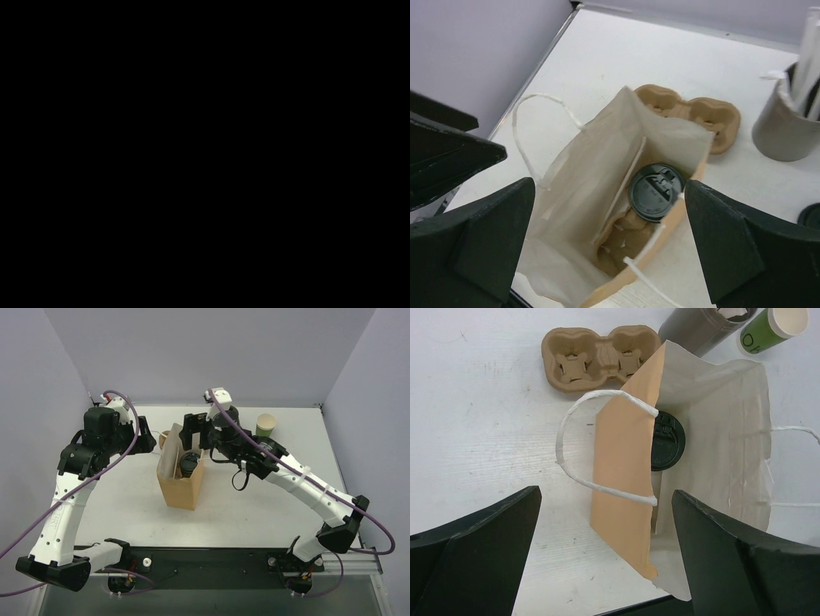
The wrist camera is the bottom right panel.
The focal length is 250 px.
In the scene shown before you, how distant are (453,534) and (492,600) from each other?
3.4 centimetres

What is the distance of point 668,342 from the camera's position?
216mm

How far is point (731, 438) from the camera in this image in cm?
29.3

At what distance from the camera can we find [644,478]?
0.707 ft

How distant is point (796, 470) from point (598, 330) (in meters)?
0.55

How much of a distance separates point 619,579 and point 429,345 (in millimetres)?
518

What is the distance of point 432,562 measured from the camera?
0.06 metres

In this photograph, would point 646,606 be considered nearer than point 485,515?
No

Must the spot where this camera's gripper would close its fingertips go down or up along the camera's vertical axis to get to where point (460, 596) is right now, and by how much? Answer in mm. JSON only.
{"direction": "down", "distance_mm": 22}

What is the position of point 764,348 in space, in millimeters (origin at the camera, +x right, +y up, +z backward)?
(322, 249, -533)

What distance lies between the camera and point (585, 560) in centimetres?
45.6

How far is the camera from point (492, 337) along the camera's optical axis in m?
0.43

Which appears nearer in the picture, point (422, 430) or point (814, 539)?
point (422, 430)

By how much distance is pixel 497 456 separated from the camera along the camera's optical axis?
0.42 m

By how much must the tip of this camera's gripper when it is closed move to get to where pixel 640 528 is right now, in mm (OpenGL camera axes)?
(29, -39, -75)

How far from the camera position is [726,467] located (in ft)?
0.98

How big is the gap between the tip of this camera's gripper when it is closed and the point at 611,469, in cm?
16.8

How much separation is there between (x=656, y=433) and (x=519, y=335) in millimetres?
306

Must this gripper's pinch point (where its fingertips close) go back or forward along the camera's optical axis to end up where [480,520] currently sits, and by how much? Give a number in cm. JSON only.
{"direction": "back", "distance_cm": 5.8}

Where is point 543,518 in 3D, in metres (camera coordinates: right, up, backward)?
(-0.122, -0.093, -0.441)

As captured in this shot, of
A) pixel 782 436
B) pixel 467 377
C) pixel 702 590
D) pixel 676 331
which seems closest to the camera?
pixel 702 590

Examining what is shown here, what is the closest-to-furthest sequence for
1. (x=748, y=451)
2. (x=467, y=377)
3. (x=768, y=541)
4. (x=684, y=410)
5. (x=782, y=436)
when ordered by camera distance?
(x=768, y=541)
(x=748, y=451)
(x=684, y=410)
(x=467, y=377)
(x=782, y=436)

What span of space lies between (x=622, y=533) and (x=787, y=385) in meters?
0.59

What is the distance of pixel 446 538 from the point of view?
0.07 metres

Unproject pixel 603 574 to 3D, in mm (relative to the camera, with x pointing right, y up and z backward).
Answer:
(-18, -202, -464)

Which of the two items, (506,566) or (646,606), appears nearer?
(506,566)

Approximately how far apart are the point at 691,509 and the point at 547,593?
0.41 metres
